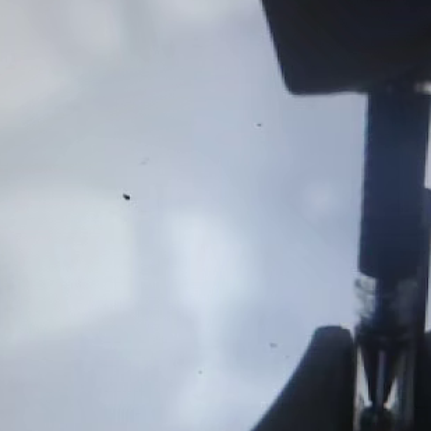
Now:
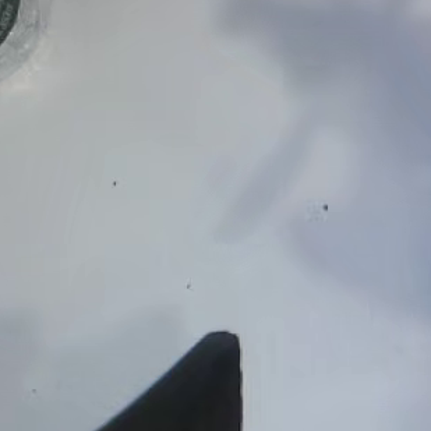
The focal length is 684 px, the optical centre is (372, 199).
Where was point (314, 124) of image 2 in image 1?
[79, 101]
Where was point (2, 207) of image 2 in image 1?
out of view
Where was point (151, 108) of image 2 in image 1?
out of view
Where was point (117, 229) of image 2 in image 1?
out of view
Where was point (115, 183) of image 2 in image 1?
out of view
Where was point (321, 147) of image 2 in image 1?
[97, 126]
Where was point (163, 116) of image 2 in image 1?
out of view
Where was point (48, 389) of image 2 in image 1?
out of view
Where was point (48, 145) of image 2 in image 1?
out of view
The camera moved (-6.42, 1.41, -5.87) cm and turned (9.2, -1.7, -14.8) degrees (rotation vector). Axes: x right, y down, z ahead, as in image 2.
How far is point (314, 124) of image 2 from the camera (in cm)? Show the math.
Same point in image 1: (79, 101)
Lens distortion: small
With the camera's turn undone = (79, 101) rotated by (-9.2, 1.7, 14.8) degrees = (127, 144)
Shift in x = 127 - 314 = -187 px
Pixels from centre = 127 - 372 = -245 px
Depth = (focal length * move right - pixels from centre * move ahead) / shift = (684 * (-6.42) - (-245) * (-5.87)) / (-187) = (-4391.28 - 1438.15) / (-187) = -5829.43 / (-187) = 31.2 cm
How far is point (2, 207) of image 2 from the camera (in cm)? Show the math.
Same point in image 1: out of view, so can't triangulate
Estimated depth ≈ 30.3 cm
